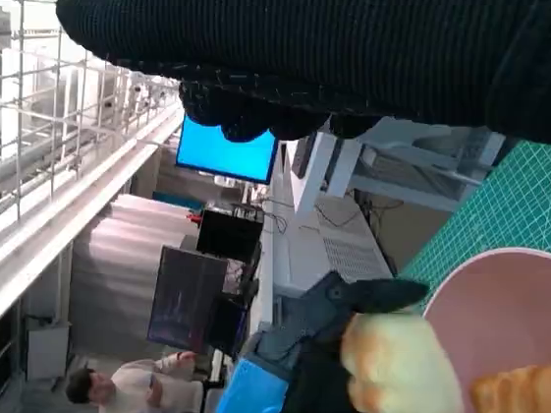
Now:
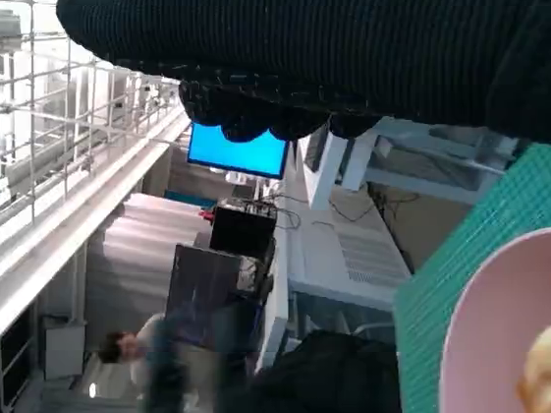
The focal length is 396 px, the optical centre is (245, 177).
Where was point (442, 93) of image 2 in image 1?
on the gripper
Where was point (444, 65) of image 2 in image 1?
on the gripper
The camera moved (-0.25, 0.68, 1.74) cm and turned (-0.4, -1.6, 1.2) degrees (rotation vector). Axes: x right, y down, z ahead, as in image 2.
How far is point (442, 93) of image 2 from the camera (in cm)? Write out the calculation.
Same point in image 1: it moves with the camera, so can't triangulate
Depth ~ 6.3 cm
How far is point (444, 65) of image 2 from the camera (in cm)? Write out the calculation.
Same point in image 1: it moves with the camera, so can't triangulate
Depth ~ 6.1 cm
